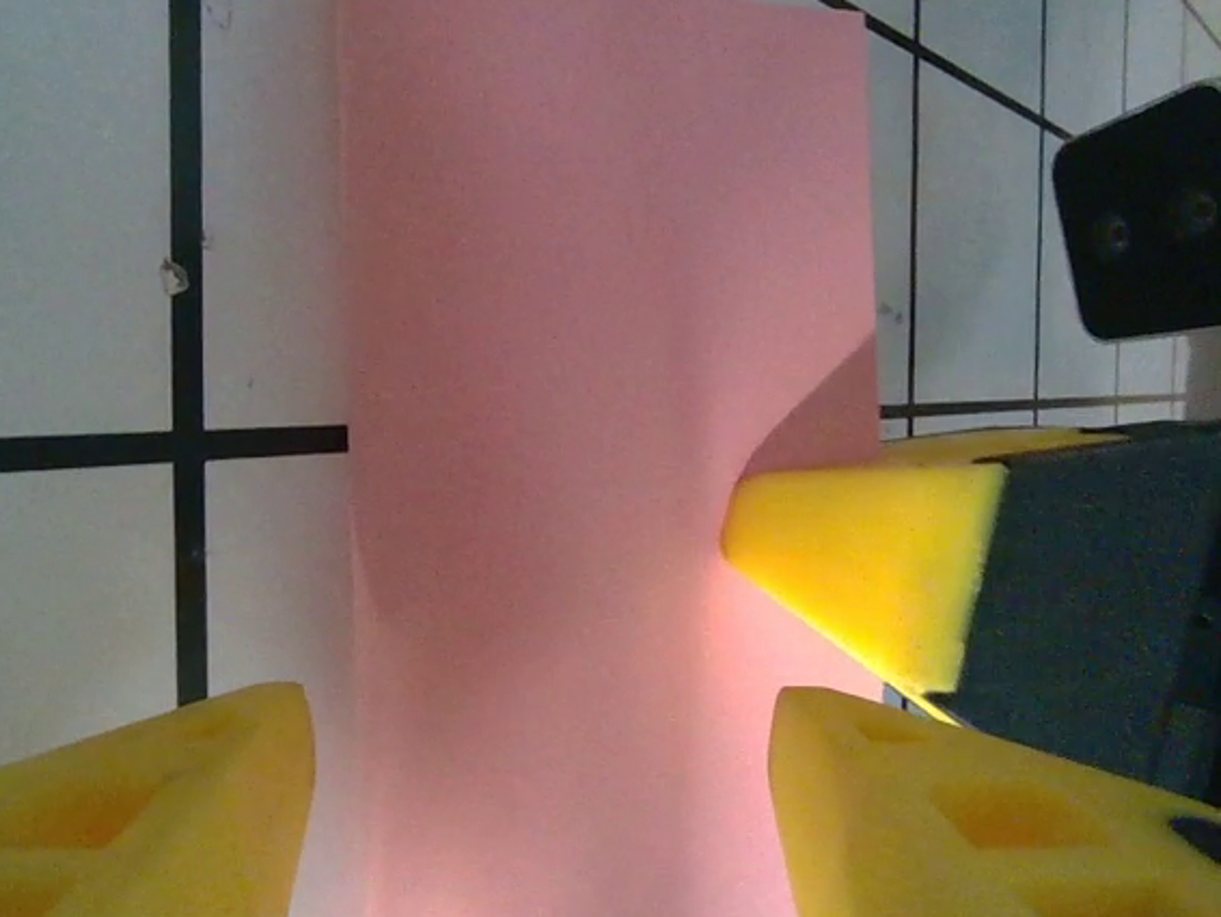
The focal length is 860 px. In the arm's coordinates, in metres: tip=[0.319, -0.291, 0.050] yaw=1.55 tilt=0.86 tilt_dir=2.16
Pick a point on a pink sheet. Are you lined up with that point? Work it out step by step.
Pink sheet: at (609, 227)
Going straight down, the gripper lands at: (350, 651)
Offset right in the image ≈ 0.043 m
Offset up in the image ≈ 0.064 m
Image right, in the arm's axes = (cos(yaw), sin(yaw)) = (cos(1.55), sin(1.55)) = (0.021, 1.000)
Image up, in the arm's axes = (-sin(yaw), cos(yaw)) = (-1.000, 0.021)
Move = offset right * image right + offset up * image up = 0.043 * (0.021, 1.000) + 0.064 * (-1.000, 0.021) = (-0.063, 0.044) m
Target = tip + move = (0.319, -0.291) + (-0.063, 0.044) = (0.256, -0.247) m
Length of the move = sqrt((-0.063)^2 + 0.044^2) = 0.077 m
Lined up (within 0.02 m)? 0.077 >= 0.02, so no
